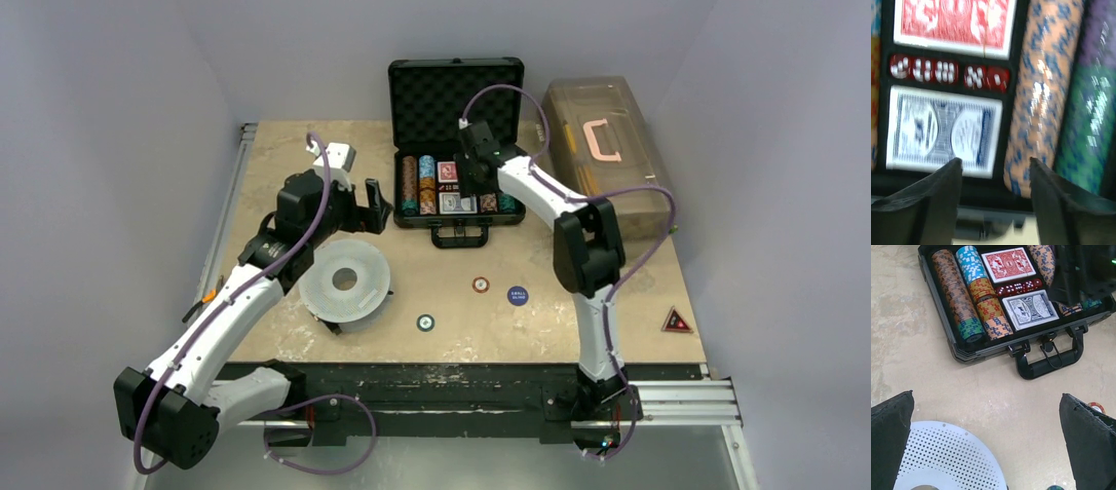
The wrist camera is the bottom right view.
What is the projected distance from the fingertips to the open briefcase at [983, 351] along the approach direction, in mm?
164 millimetres along the approach axis.

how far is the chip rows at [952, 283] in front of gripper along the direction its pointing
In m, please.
That'd be 0.270 metres.

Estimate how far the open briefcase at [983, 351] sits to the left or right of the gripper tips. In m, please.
0.017 metres left.

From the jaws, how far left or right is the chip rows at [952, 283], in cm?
About 6.9 centimetres left.

